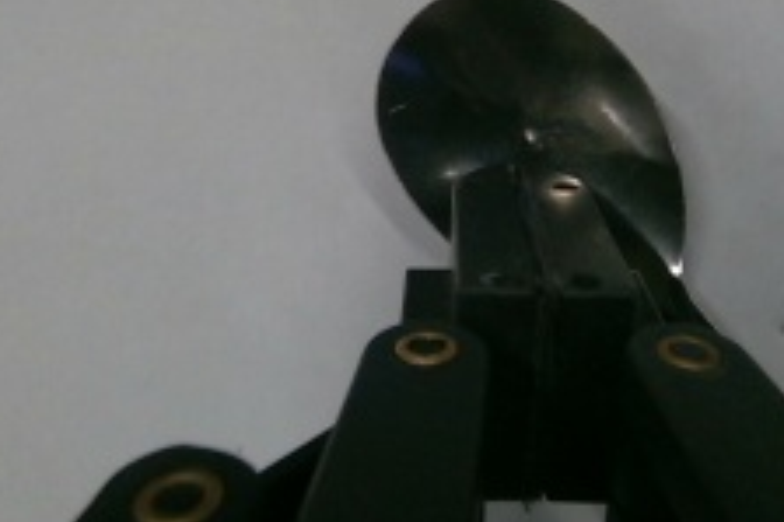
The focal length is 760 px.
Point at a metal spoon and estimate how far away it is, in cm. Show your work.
Pixel: (530, 117)
Edges: (380, 92), (666, 141)
Apparent span = √((666 - 380)² + (141 - 92)²) = 290 px
True span ≈ 3.8 cm
Depth = focal length × true span / apparent span = 760 × 3.8 / 290 = 10.0 cm
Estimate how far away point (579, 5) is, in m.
0.123
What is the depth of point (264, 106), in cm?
12.5
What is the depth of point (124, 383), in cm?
11.0
